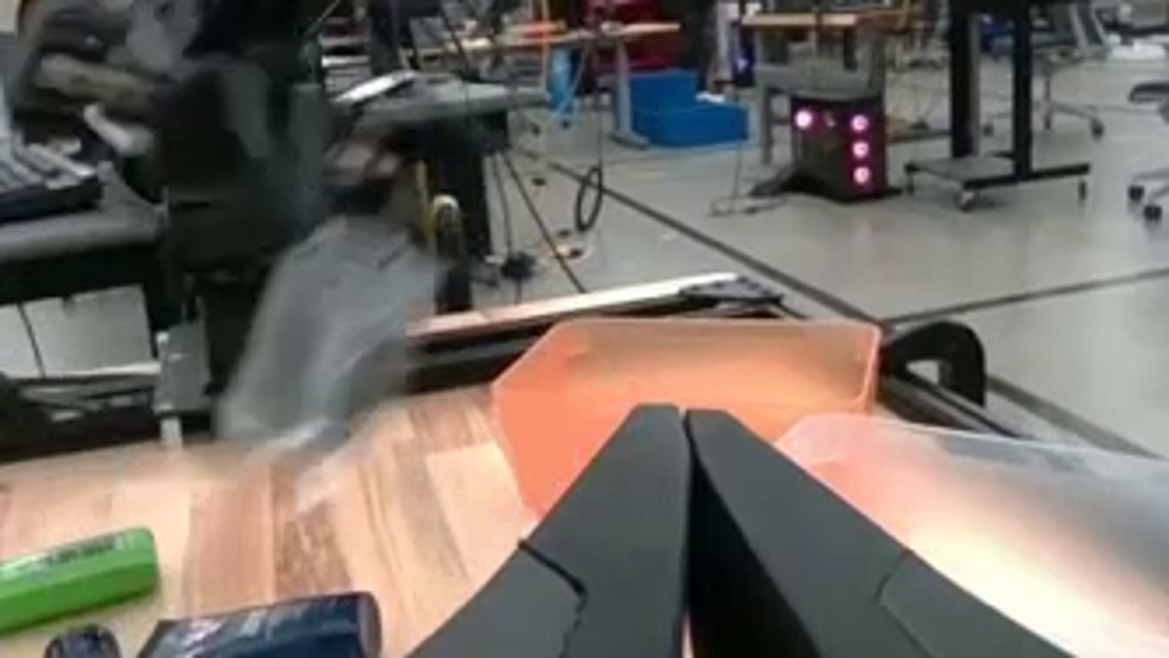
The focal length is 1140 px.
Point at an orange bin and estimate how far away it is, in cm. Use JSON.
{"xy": [771, 372], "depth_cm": 61.3}
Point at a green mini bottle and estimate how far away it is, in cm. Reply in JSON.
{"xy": [96, 572], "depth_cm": 51.8}
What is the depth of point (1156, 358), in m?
3.217
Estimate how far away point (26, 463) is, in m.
0.706
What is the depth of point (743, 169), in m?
6.066
